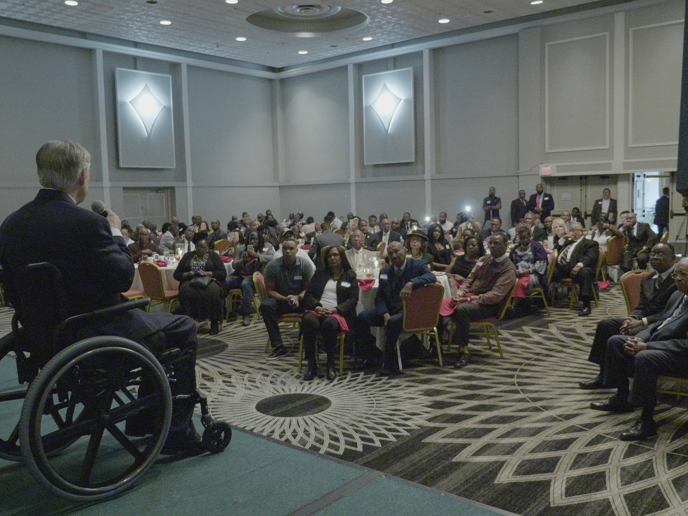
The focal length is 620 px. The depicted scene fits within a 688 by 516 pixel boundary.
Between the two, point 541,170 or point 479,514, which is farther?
point 541,170

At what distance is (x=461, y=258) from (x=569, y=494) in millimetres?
4956

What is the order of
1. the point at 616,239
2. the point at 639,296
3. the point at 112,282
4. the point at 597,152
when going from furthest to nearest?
the point at 597,152 > the point at 616,239 > the point at 639,296 > the point at 112,282

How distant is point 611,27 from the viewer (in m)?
14.0

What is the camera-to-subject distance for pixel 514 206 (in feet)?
49.7

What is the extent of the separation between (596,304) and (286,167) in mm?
13651

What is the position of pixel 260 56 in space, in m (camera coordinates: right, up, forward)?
(-2.43, 5.90, 18.21)

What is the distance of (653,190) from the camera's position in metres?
14.1

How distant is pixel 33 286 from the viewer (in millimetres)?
2433

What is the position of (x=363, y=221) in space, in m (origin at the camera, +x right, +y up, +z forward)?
(0.43, 0.80, 13.65)

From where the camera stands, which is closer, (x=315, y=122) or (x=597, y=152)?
(x=597, y=152)

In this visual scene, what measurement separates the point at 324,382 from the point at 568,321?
12.0 ft

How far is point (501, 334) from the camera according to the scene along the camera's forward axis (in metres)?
7.03

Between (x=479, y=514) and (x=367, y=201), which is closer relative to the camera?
(x=479, y=514)

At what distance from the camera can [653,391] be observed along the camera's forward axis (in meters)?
3.78

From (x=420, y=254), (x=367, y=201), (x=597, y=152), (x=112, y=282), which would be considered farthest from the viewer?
(x=367, y=201)

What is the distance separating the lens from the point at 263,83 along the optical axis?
19.9 meters

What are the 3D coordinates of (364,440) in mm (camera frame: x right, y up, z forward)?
(126, -1138, 3900)

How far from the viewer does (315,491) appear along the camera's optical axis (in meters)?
2.87

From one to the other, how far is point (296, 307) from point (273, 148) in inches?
582

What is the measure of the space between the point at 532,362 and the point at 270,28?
12.6 m

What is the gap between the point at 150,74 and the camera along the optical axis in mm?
16465

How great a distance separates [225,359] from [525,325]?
3558 millimetres
